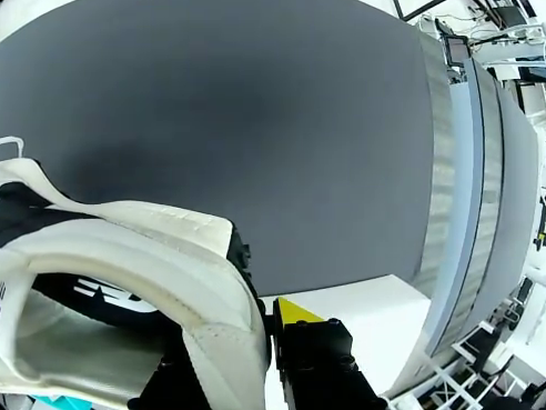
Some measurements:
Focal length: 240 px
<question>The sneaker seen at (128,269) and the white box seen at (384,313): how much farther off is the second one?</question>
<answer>29.1 cm</answer>
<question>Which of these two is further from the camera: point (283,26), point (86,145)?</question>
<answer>point (283,26)</answer>
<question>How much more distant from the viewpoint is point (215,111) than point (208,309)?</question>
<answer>29.2 cm</answer>
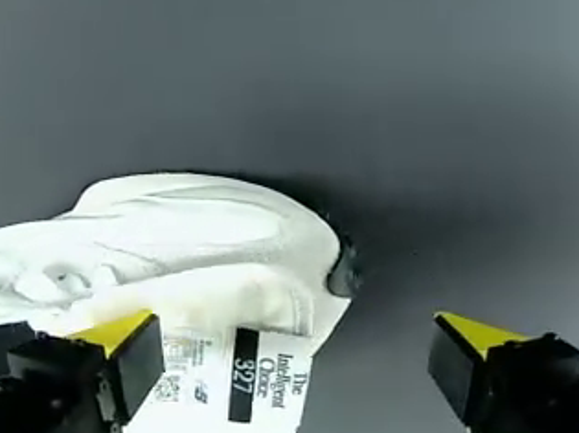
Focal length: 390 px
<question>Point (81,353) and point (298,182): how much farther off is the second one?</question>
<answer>11.3 cm</answer>
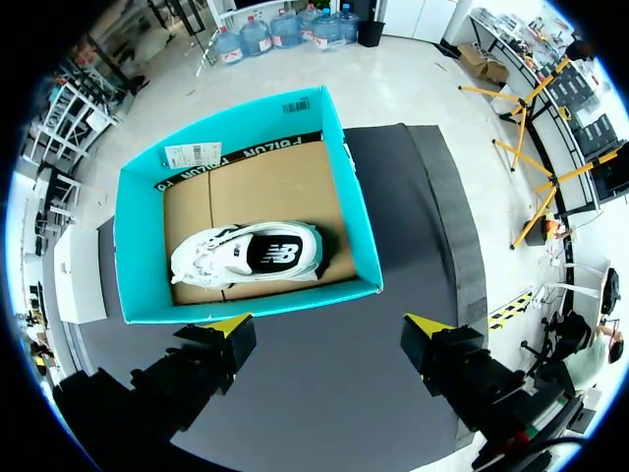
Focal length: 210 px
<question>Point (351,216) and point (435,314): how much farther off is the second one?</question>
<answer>6.4 cm</answer>
